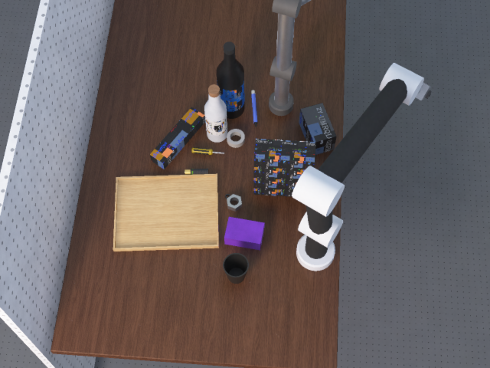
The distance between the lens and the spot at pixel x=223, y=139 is 2.32 meters.
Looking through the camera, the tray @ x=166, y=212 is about 2.22 meters away.
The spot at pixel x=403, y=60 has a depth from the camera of 3.21 meters.
